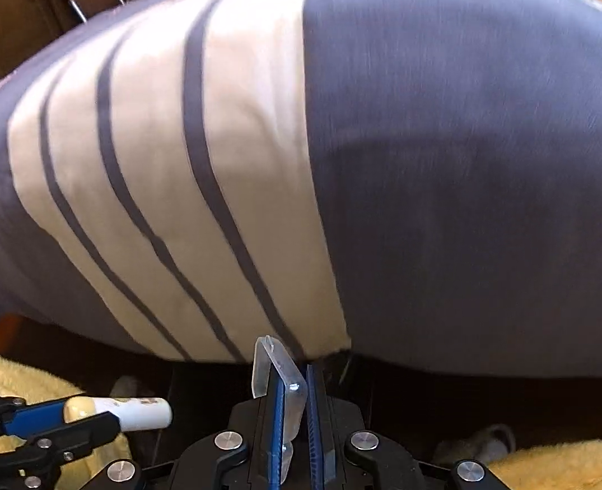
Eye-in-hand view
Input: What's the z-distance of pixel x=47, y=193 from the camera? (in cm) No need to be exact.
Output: 17 centimetres
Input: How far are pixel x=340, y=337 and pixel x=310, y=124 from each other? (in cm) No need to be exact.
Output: 17 centimetres
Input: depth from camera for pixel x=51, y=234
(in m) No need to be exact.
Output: 0.19 metres
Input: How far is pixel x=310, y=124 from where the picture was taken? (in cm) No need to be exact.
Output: 12 centimetres
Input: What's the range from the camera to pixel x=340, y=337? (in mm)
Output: 251 millimetres
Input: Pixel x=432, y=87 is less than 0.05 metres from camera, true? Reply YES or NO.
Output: NO
